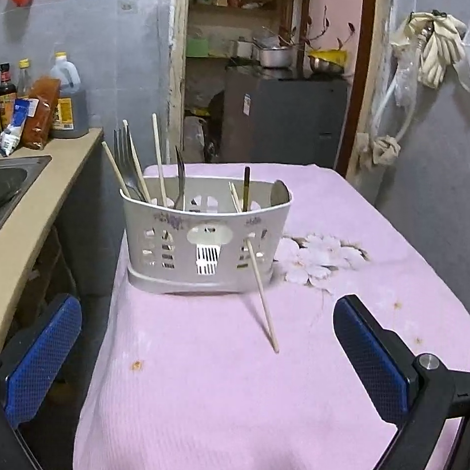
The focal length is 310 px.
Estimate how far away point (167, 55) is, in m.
0.816
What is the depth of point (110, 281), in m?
1.229
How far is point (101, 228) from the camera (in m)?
1.082
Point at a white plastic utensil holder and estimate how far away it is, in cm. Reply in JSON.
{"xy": [191, 250], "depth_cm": 32.4}
